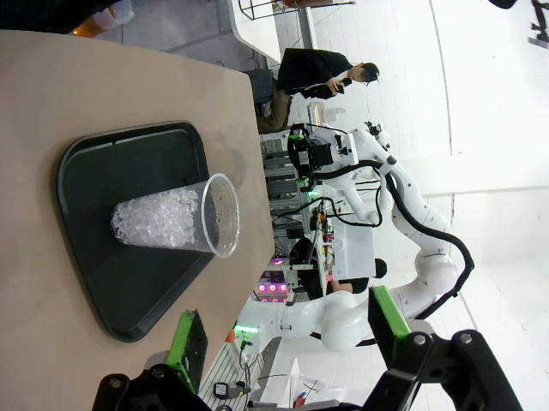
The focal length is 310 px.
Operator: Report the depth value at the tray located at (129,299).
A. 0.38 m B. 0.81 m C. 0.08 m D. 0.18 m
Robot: A
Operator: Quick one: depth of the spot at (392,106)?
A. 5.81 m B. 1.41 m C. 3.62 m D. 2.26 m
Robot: C
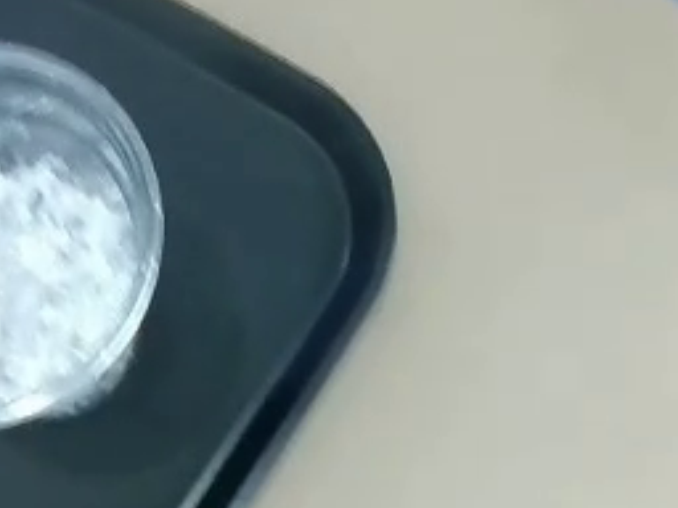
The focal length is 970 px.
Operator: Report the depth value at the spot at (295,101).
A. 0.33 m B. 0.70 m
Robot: A
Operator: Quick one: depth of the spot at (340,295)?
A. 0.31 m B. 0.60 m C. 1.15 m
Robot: A
